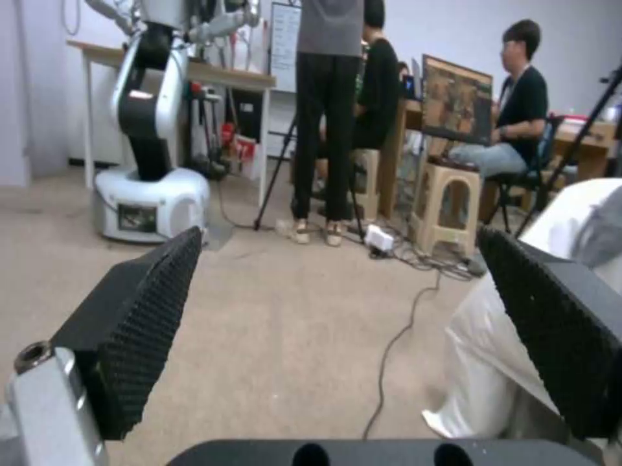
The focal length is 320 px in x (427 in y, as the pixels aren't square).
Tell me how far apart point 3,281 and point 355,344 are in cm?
124.4

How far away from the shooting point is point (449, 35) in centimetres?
369.5

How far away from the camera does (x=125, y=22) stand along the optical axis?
5.083 ft

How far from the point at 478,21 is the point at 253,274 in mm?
3731

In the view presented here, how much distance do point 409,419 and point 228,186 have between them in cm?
213.6

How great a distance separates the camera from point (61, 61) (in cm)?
214.3

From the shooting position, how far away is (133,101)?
1.372 meters

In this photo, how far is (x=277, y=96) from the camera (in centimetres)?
340.8

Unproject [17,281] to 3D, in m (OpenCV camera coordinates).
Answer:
(-1.049, 0.140, 1.102)

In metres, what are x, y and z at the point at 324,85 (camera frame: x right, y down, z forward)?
(0.058, -0.586, 1.708)

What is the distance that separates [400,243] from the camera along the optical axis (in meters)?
2.069

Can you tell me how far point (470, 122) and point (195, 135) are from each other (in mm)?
2089

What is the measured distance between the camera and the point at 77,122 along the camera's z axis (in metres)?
2.306

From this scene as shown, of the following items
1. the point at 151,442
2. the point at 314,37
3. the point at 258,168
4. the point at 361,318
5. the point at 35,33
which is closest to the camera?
the point at 151,442

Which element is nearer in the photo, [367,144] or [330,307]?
[330,307]

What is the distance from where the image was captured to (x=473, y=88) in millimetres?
1901

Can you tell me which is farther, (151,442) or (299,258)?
(299,258)

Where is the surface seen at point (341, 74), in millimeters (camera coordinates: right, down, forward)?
(148, -622, 1691)

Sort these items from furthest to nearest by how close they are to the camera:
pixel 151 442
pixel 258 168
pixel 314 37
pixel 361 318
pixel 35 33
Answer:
pixel 258 168 → pixel 35 33 → pixel 314 37 → pixel 361 318 → pixel 151 442

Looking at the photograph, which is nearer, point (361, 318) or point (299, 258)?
point (361, 318)

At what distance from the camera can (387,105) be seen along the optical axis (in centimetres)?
221.6

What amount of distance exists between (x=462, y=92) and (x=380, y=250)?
0.857 m

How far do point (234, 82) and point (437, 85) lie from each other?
4.107 feet
